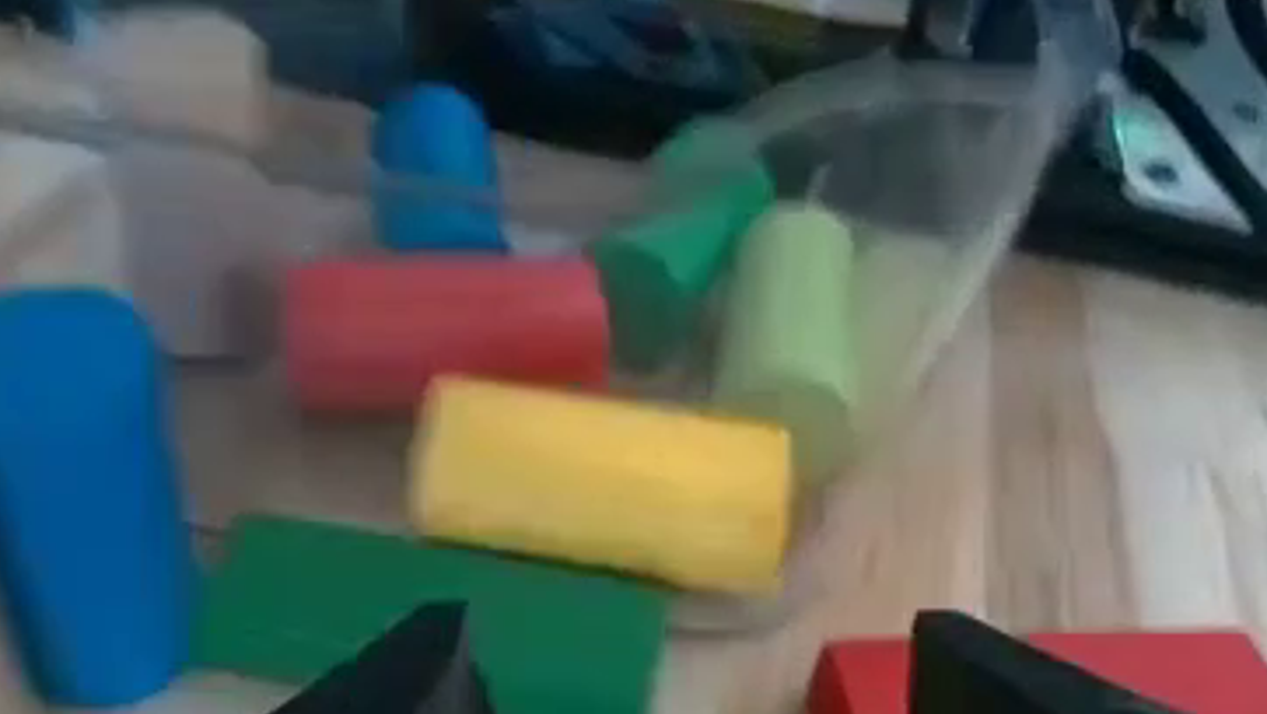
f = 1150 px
Operator: Estimate depth: the red block @ <855, 694>. (in centimetres) Roughly is fine.
Robot: 18 cm or so.
Operator: open gripper how much for the yellow bar @ <586, 481> in centimetres? Roughly is fine.
Robot: Probably around 3 cm.
Operator: Depth estimate for the blue cylinder @ <40, 362>, please. (in centimetres) Roughly is fine.
Robot: 15 cm.
